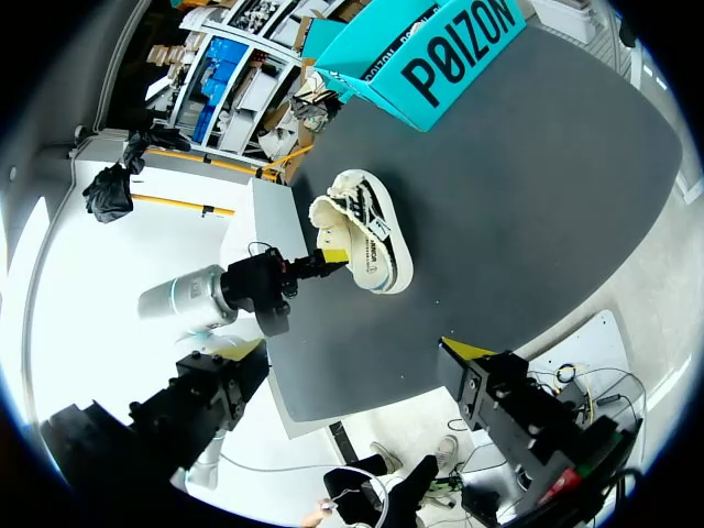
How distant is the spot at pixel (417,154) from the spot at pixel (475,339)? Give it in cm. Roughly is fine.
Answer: Around 32 cm.
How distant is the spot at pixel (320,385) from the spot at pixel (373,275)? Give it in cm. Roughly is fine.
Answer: Around 34 cm.
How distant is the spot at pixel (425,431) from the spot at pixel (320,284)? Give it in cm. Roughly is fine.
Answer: Around 118 cm.
